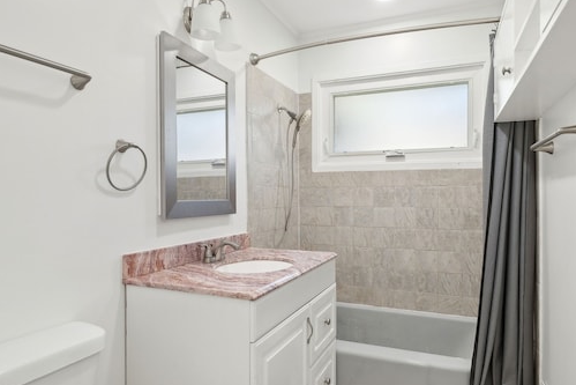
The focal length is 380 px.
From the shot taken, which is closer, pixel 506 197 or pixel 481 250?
pixel 506 197

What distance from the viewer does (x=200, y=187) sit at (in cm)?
189

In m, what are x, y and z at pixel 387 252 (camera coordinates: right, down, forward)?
(0.74, 0.44, 2.80)

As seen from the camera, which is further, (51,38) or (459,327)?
(459,327)

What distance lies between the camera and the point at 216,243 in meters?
2.00

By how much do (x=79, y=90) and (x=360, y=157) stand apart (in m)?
2.07

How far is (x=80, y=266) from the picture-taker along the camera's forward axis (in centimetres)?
129

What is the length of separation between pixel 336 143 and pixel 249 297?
2015mm

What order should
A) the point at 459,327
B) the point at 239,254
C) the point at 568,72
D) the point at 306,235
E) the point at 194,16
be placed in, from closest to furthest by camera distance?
the point at 568,72 → the point at 194,16 → the point at 239,254 → the point at 459,327 → the point at 306,235

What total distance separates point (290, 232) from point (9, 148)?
2030mm

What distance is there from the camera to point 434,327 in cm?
260

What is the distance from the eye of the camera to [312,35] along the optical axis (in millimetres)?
3021

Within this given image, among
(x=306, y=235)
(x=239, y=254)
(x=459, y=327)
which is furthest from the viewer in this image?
(x=306, y=235)

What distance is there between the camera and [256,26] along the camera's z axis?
8.05 feet

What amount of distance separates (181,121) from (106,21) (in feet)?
1.62

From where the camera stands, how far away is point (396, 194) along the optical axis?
2.77 meters

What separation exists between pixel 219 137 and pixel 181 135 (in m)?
0.33

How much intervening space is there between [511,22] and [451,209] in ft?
4.69

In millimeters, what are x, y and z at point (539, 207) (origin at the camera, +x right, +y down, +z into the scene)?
(1199, 72, 1792)

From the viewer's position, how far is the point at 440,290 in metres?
2.65

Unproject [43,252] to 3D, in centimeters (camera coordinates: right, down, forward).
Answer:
(-75, 18, 118)

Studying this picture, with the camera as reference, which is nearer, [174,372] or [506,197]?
[174,372]

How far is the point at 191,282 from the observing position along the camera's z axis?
4.62 ft
